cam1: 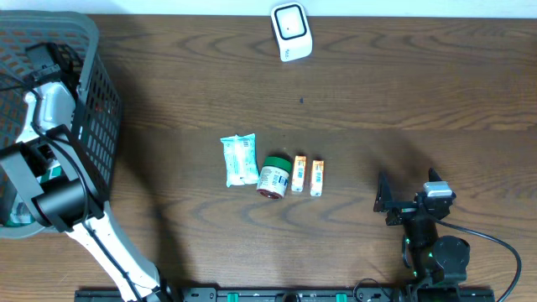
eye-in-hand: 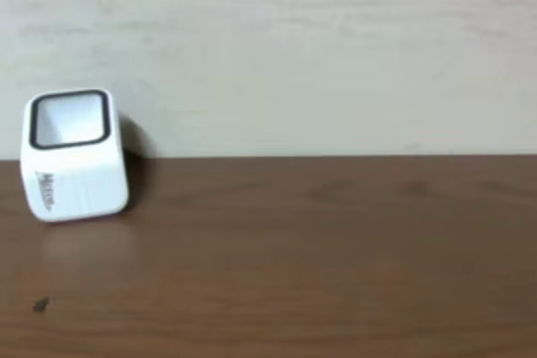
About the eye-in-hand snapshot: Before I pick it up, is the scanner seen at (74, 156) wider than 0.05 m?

yes

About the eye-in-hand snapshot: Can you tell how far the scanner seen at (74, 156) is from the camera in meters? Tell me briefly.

0.474 m from the camera.

